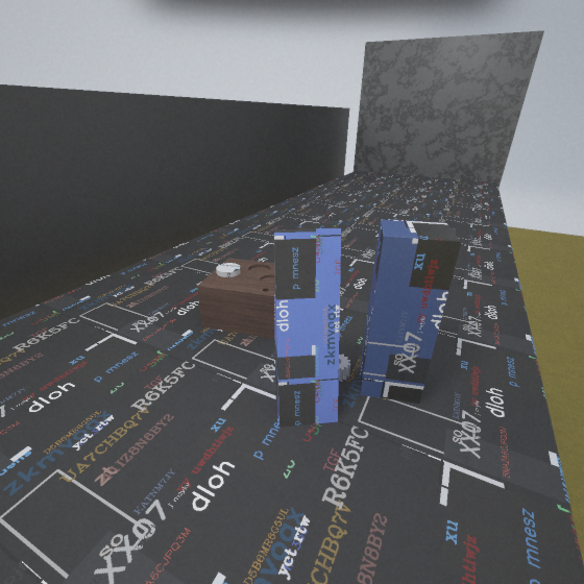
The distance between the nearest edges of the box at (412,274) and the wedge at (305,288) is 3 centimetres.
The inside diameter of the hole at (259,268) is 3 centimetres.
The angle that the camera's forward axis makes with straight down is 62°.
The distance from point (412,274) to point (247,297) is 21 centimetres.
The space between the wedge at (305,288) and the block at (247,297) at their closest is 9 centimetres.
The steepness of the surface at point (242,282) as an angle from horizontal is 0°.
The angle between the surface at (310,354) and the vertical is 14°.
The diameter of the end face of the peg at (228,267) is 3 centimetres.
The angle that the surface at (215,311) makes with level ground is 90°.
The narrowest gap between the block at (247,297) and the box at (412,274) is 10 centimetres.
